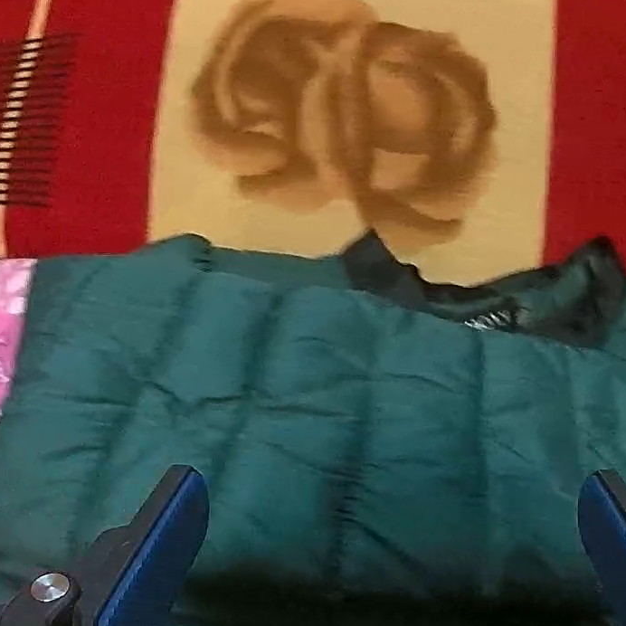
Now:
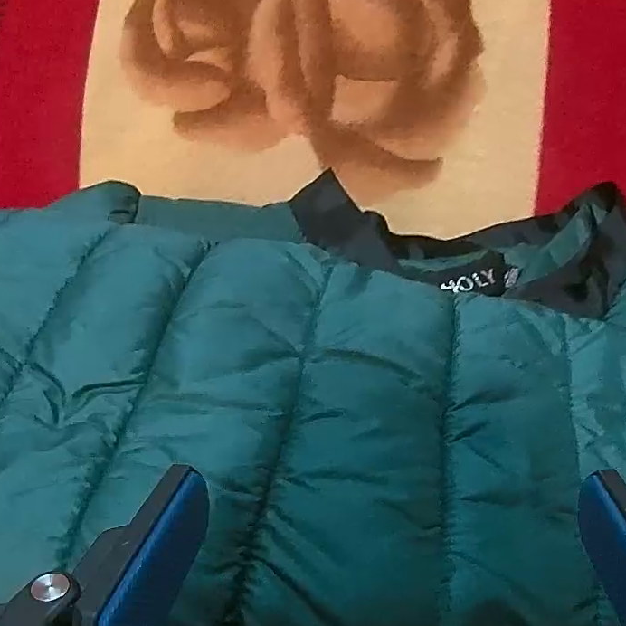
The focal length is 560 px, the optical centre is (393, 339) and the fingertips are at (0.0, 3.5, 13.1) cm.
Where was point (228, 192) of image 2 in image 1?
[286, 245]
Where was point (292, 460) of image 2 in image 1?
[370, 450]
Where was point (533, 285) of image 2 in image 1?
[540, 322]
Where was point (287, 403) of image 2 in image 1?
[362, 411]
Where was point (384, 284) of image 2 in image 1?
[426, 323]
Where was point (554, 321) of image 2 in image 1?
[558, 350]
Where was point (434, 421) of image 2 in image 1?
[471, 423]
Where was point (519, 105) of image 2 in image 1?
[528, 172]
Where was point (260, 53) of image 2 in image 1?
[310, 127]
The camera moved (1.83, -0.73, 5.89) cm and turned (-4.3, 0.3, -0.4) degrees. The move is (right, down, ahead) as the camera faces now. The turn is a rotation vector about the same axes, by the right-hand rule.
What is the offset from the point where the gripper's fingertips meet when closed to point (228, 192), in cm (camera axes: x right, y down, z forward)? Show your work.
In image 1: (286, 245)
Lens distortion: too large to triangulate
Estimated depth ≈ 28.6 cm
Right of the camera ≈ -8.9 cm
Down from the camera ≈ -8.0 cm
Offset = (right, down, depth) - fingertips = (-8.9, -8.0, 28.6) - (0.0, 3.5, 13.1) = (-8.9, -11.5, 15.5) cm
Between the fingers? no
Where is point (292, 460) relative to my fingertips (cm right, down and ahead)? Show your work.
In image 1: (370, 450)
Lens distortion: small
With the camera's turn undone = (370, 450) rotated by (4.3, -0.3, 0.4) degrees = (367, 407)
Parallax in x = 367 - 292 = 75 px
Pixels from centre = 367 - 393 = -26 px
Depth = (focal length × move right - pixels from centre × move ahead) / parallax = (560 × 1.83 - (-26) × 5.89) / 75 = (1024.8 - (-153.14)) / 75 = 1177.94 / 75 = 15.7 cm
Right of the camera = (x - centre x) × depth / focal length = (292 - 393) × 15.7 / 560 = -2.8 cm
Down from the camera = (y - centre y) × depth / focal length = (460 - 339) × 15.7 / 560 = 3.4 cm
Offset = (right, down, depth) - fingertips = (-2.8, 3.4, 15.7) - (0.0, 3.5, 13.1) = (-2.8, -0.1, 2.6) cm
Between the fingers? no
